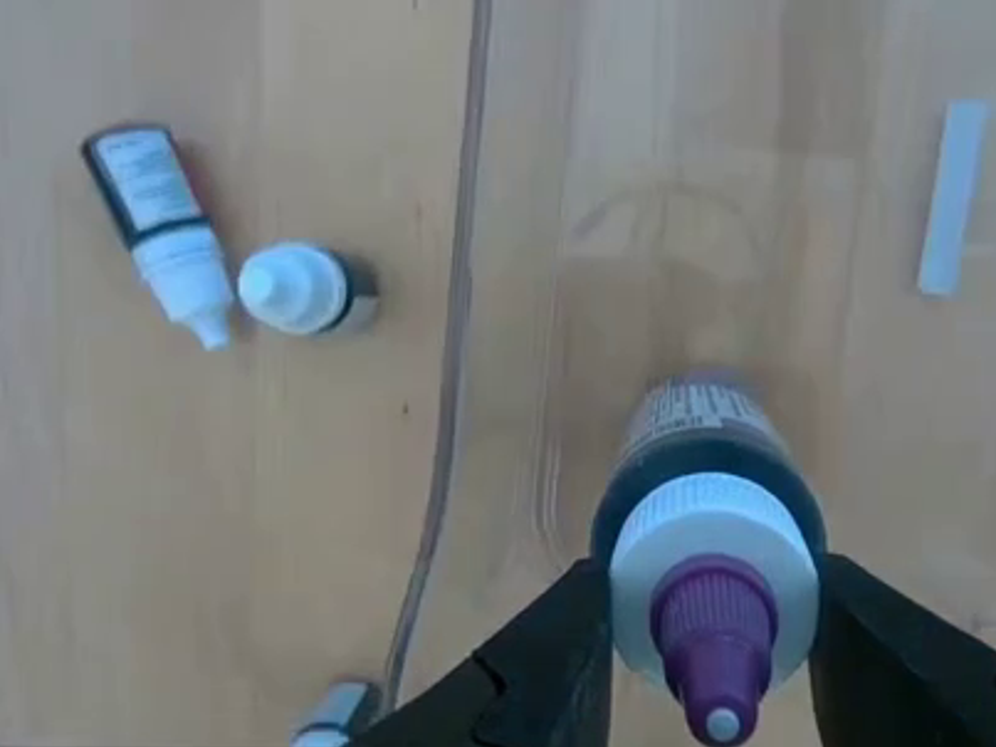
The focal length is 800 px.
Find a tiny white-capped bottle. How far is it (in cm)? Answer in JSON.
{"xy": [129, 152], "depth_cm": 16.6}
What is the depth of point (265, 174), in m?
0.18
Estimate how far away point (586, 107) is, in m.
0.18
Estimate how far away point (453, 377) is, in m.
0.19
